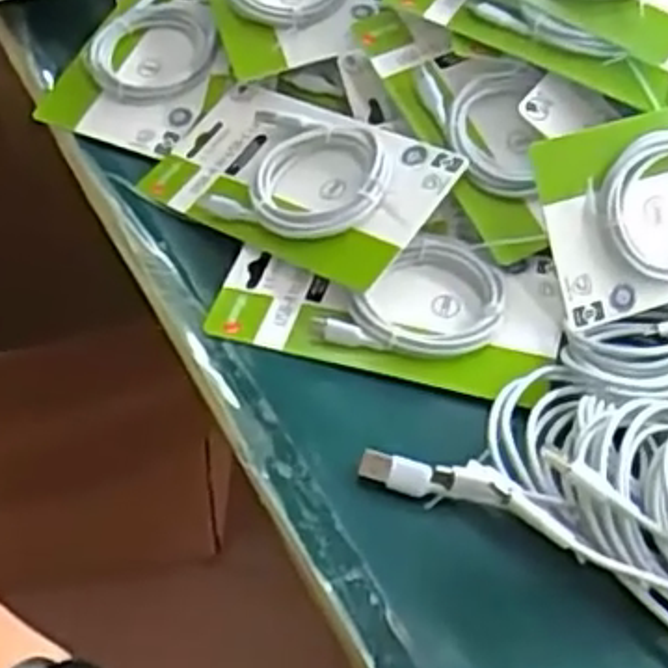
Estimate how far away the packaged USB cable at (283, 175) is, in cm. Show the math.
Edges: (189, 129), (423, 227)
Real span ≈ 14.4 cm
Span in the image = √((423 − 189)² + (227 − 129)²) = 254 px
Focal length ≈ 1040 px
Distance from the camera = focal length × real span ÷ span in the image = 1040 × 14.4 ÷ 254 = 59.0 cm
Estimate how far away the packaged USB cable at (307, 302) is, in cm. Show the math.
Edges: (206, 315), (561, 331)
Real span ≈ 18.6 cm
Span in the image = √((561 − 206)² + (331 − 315)²) = 355 px
Distance from the camera = focal length × real span ÷ span in the image = 1040 × 18.6 ÷ 355 = 54.5 cm
